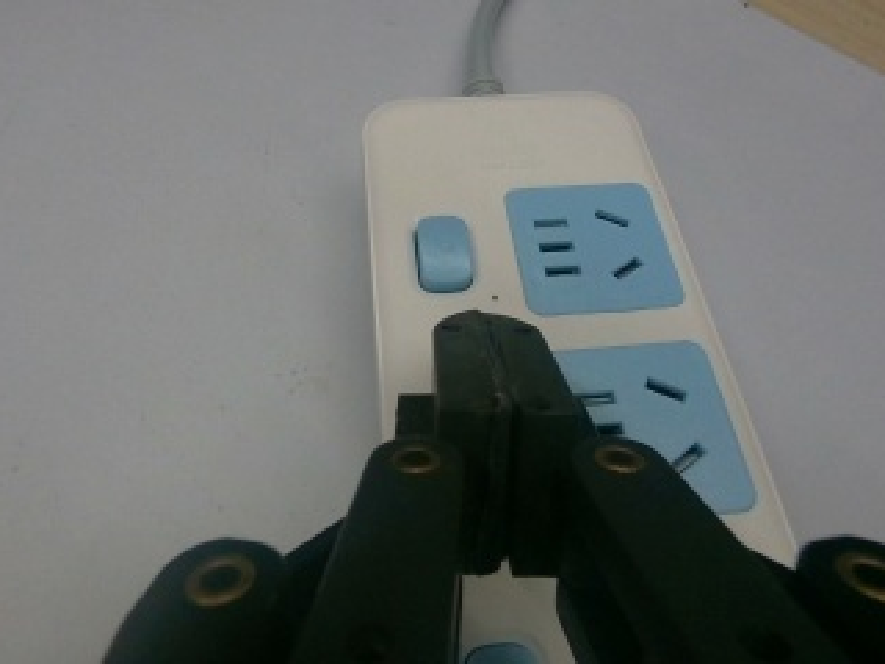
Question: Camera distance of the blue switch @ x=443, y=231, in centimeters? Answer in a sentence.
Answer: Along the camera's viewing axis, the blue switch @ x=443, y=231 is 13.0 centimeters out.

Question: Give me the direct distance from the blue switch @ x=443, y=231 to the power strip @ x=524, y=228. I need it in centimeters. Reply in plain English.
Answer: Straight-line distance, the blue switch @ x=443, y=231 to the power strip @ x=524, y=228: 1.8 centimeters.

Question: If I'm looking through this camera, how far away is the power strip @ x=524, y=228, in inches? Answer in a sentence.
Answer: Looking through the camera, the power strip @ x=524, y=228 is about 5.2 inches away.

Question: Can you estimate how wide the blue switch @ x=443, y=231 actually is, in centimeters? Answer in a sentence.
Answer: The real-world width of the blue switch @ x=443, y=231 is close to 1.2 centimeters.

